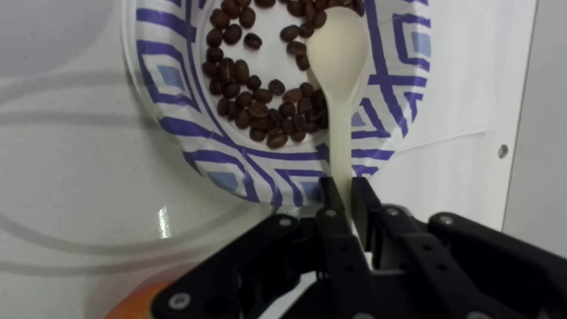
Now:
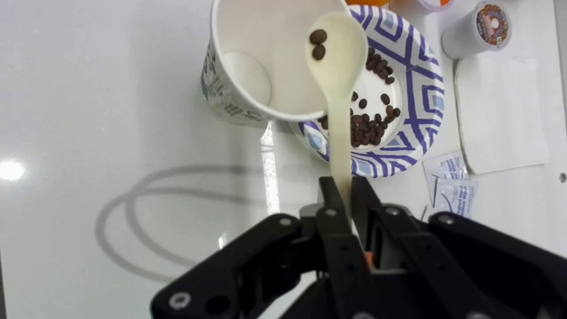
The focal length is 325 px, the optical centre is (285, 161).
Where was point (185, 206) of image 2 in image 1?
out of view
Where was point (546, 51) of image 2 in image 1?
out of view
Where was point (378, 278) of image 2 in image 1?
on the gripper
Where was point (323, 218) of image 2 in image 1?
on the gripper
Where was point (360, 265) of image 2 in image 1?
on the gripper
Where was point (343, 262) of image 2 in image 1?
on the gripper
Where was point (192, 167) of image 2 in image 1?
out of view
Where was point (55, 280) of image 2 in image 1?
out of view
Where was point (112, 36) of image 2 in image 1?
out of view
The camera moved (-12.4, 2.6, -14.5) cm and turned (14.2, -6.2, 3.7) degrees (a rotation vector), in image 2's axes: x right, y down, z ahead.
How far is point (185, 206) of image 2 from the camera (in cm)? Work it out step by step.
Match in image 1: out of view, so can't triangulate
Depth by eye ~ 26.8 cm
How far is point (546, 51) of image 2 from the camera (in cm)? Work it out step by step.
Match in image 1: out of view, so can't triangulate
Depth by eye ~ 39.2 cm
